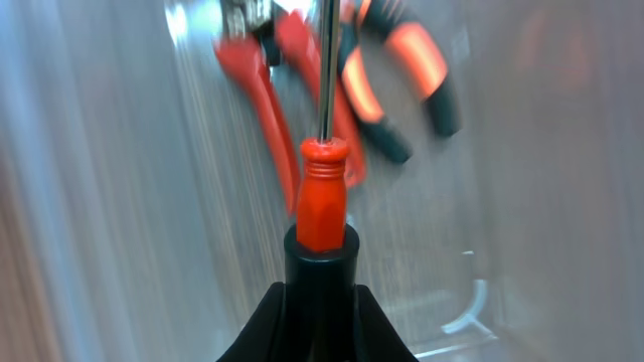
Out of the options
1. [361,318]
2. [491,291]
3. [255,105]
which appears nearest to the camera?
[361,318]

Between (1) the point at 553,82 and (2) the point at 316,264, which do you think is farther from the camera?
(1) the point at 553,82

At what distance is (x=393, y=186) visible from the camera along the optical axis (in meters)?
0.188

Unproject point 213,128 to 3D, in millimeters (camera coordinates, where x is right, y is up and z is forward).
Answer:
(-58, 28, 180)

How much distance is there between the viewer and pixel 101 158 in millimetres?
177

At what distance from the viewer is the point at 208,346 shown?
7.41 inches

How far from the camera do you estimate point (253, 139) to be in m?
0.182

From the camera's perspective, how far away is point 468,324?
0.197m

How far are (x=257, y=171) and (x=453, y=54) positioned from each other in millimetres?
130

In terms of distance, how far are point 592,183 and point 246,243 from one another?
0.209 m

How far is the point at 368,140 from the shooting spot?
7.21 inches

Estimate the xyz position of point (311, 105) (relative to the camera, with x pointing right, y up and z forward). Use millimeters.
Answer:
(-4, 42, 182)

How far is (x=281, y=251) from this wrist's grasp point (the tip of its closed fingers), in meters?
0.095

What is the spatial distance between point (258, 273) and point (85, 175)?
0.109m

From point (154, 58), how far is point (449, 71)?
164 mm

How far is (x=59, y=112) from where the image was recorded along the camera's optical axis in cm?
17.4

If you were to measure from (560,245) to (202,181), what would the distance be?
8.51 inches

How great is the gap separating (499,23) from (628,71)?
0.084 metres

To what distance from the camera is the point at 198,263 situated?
185mm

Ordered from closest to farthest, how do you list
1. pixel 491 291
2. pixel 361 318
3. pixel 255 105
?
pixel 361 318, pixel 255 105, pixel 491 291

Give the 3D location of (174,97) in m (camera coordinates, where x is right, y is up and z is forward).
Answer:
(-0.079, 0.045, 0.177)

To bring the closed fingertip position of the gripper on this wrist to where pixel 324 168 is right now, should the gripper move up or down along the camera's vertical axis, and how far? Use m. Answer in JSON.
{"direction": "up", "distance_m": 0.037}

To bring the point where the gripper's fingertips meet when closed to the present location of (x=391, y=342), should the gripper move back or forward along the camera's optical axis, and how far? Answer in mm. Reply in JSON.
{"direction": "back", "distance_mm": 33}

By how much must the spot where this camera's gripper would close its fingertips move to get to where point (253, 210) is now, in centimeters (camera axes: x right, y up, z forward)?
(-3.7, 1.7, 9.0)

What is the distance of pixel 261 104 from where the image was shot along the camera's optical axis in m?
0.168

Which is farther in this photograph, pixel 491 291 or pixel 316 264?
pixel 491 291
